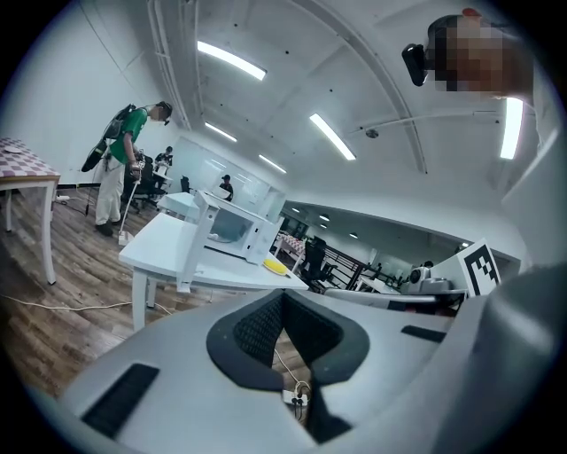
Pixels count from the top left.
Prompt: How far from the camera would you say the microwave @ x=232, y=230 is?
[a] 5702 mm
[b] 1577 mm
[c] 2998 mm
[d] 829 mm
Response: [d]

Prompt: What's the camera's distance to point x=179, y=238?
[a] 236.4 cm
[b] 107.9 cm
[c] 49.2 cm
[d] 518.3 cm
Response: [c]

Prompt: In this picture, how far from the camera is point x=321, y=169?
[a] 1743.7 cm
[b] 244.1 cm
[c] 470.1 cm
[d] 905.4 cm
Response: [c]

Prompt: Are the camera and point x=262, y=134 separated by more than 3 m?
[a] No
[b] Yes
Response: [b]

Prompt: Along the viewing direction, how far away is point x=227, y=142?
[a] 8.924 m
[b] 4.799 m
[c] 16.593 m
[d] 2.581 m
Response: [b]

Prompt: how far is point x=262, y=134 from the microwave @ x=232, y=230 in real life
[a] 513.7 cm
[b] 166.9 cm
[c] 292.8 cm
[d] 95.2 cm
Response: [a]

